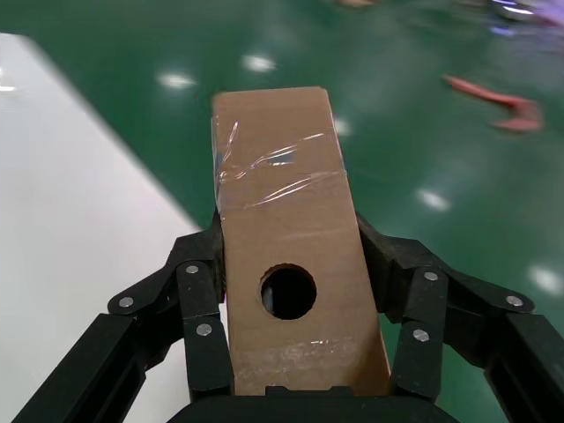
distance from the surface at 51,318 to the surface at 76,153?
327 millimeters
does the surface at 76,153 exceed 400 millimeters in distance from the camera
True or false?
True
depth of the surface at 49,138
713 millimeters
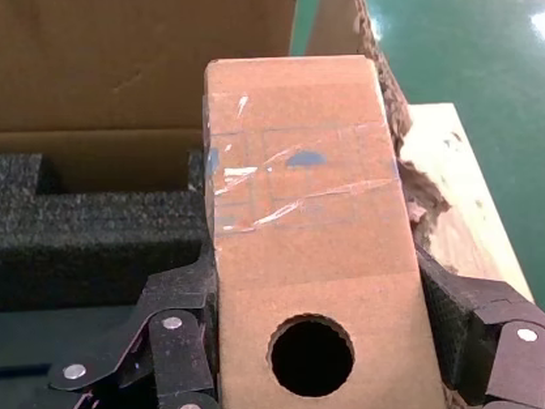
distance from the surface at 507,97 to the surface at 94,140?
1437 millimeters
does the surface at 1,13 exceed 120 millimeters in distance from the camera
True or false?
True
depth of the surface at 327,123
156 millimeters
